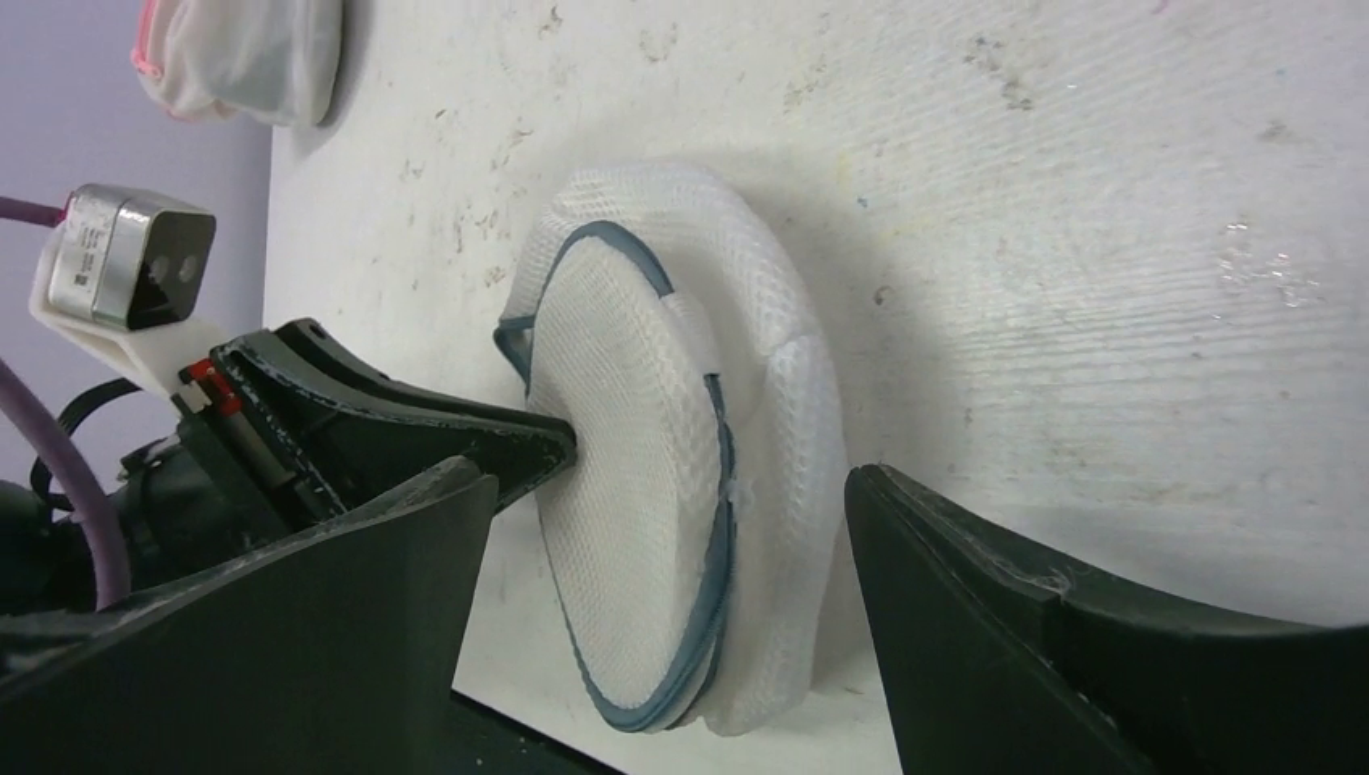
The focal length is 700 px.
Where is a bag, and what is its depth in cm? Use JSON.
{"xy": [230, 57], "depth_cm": 51.8}
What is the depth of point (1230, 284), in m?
0.15
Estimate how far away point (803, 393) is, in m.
0.18
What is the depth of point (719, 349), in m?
0.18
